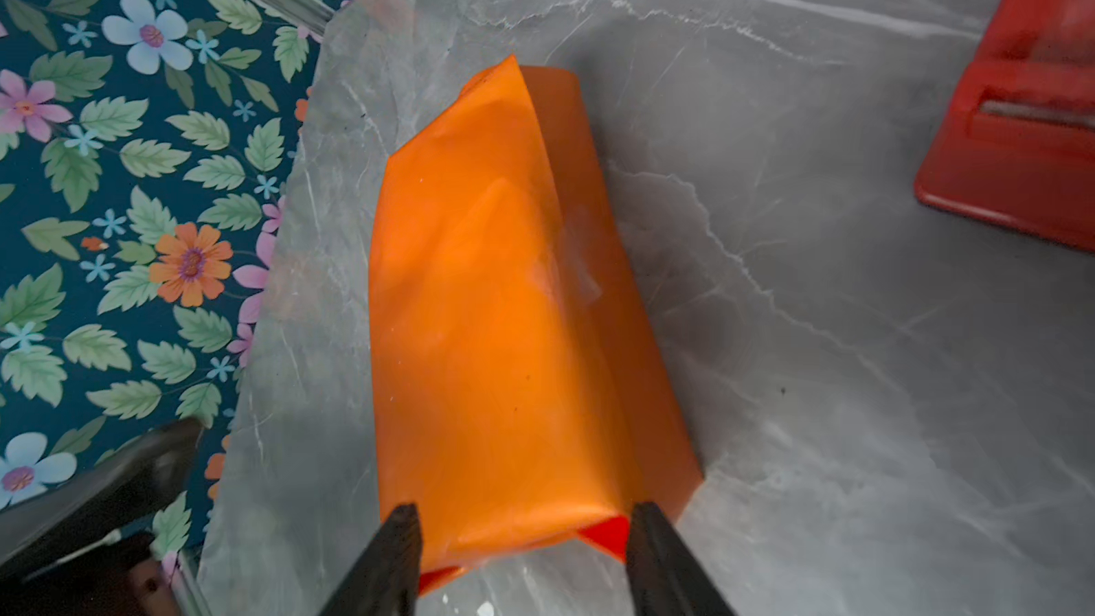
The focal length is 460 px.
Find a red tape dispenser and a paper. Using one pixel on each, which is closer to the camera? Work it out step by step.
Red tape dispenser: pixel (1058, 150), depth ≈ 10.7 cm
Paper: pixel (501, 322), depth ≈ 18.7 cm
Comparison: 10.7 < 18.7
Answer: red tape dispenser
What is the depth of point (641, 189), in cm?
24.8
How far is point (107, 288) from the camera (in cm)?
57.0
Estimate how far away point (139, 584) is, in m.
0.183
